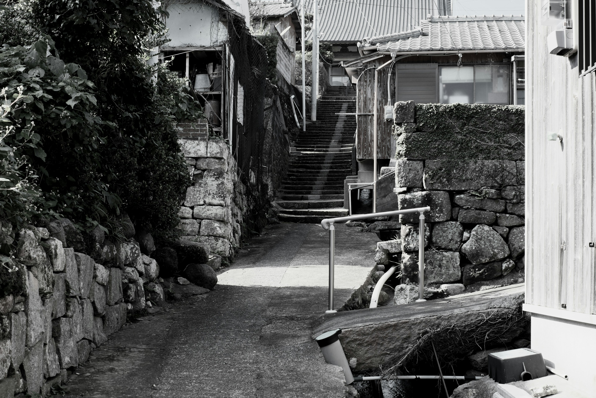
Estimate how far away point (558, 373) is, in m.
4.293
